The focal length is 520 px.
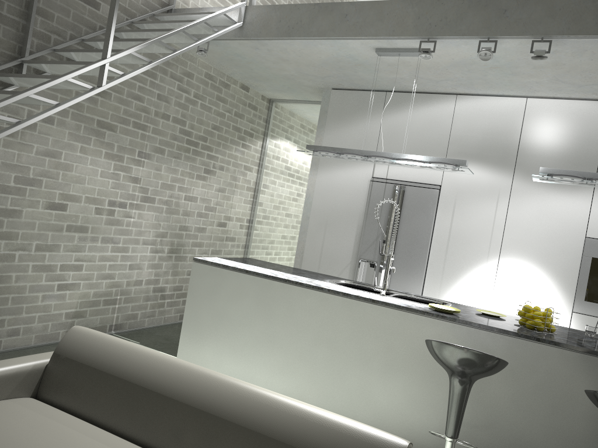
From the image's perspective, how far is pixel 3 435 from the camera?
204cm

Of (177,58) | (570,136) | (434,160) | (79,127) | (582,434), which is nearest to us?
(582,434)

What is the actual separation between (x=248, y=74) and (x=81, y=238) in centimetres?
270

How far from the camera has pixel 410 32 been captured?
4057 millimetres

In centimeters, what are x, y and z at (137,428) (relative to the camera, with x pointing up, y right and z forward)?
(-89, -71, 226)

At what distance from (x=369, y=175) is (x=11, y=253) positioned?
3532 millimetres

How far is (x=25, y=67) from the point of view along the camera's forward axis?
12.7 feet

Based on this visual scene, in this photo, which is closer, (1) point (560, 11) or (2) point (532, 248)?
(1) point (560, 11)

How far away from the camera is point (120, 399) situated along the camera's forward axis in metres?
2.34

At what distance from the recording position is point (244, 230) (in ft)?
23.1

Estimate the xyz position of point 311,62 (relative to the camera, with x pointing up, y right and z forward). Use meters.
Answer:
(1.61, 0.12, 5.16)

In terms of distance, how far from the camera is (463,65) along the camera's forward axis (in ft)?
14.8

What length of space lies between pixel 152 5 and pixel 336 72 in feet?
6.24

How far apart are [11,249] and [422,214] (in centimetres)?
379

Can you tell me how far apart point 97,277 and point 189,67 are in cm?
240

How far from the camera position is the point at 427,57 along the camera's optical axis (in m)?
4.01

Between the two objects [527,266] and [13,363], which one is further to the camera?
[527,266]

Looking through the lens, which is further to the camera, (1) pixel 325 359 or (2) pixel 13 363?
(1) pixel 325 359

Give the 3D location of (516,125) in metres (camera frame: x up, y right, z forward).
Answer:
(0.97, 2.13, 5.08)

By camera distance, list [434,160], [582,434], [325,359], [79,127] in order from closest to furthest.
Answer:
1. [582,434]
2. [325,359]
3. [434,160]
4. [79,127]

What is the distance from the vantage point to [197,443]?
2.13 meters

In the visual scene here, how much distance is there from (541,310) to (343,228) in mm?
2156

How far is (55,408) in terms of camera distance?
243cm
